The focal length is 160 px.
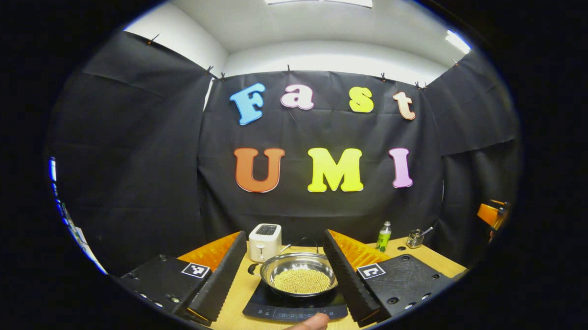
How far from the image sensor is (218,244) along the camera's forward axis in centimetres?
10.6

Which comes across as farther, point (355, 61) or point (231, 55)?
point (231, 55)

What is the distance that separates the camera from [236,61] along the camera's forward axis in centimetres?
155.2

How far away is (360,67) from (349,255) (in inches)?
77.33

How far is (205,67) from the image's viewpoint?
0.998m

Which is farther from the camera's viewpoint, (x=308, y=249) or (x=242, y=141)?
(x=242, y=141)

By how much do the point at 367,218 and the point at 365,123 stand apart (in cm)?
71.3

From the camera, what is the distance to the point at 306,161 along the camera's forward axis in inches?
37.61

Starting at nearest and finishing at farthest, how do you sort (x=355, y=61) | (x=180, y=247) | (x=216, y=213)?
(x=180, y=247)
(x=216, y=213)
(x=355, y=61)

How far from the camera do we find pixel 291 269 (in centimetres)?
46.3

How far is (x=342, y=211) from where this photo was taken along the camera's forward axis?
89.4cm

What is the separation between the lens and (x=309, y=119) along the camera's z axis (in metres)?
0.991

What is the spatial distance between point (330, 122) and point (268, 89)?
1.757 feet

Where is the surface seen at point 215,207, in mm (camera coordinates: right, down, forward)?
(-510, 317, 897)

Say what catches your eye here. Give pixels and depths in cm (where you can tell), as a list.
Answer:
- black induction cooktop (291, 310)
- white toaster (265, 241): 56.2 cm
- steel pot (298, 275): 42.7 cm
- green bottle (383, 236): 58.3 cm

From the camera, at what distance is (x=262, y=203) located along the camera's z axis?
0.914 metres

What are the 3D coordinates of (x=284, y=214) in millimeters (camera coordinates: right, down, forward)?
(-58, 340, 904)

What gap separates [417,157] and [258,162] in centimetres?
113.5
